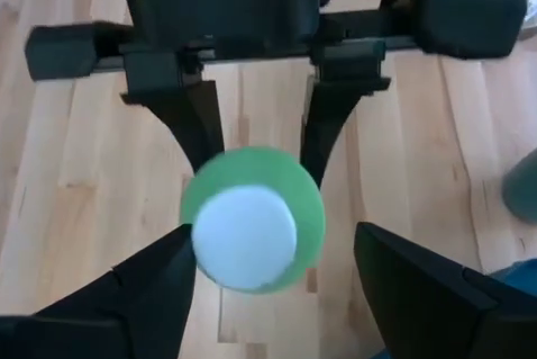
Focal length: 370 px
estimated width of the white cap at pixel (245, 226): 2.7cm
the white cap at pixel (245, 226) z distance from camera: 9.5cm
